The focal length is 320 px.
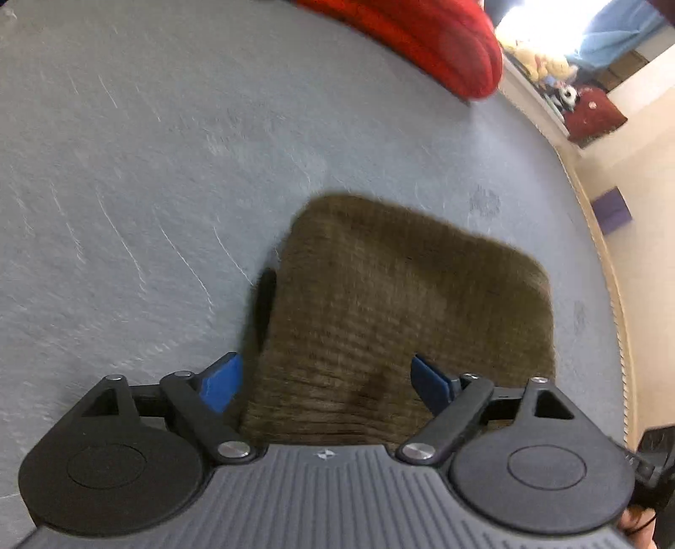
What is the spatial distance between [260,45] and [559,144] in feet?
5.70

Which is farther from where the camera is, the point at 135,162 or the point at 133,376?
the point at 135,162

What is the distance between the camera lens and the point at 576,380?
0.53 m

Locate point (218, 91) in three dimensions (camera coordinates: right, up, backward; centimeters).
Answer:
(-13.9, 23.7, -31.6)

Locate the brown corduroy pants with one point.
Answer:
[401,312]

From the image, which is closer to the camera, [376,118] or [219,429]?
[219,429]

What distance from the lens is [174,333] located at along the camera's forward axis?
0.674 ft

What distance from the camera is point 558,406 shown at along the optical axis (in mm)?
74

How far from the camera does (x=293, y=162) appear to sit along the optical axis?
325 millimetres

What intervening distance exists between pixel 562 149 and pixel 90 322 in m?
2.06

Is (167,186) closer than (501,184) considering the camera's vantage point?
Yes

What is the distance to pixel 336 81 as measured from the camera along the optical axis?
44.6 cm

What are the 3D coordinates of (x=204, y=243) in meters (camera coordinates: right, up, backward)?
(-0.105, 0.033, -0.244)

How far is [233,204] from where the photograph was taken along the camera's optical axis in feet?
0.89

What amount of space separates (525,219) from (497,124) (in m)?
0.44

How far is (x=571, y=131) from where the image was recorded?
1197 millimetres

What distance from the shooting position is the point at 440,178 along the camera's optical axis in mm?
474

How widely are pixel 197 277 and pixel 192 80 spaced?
0.27 m
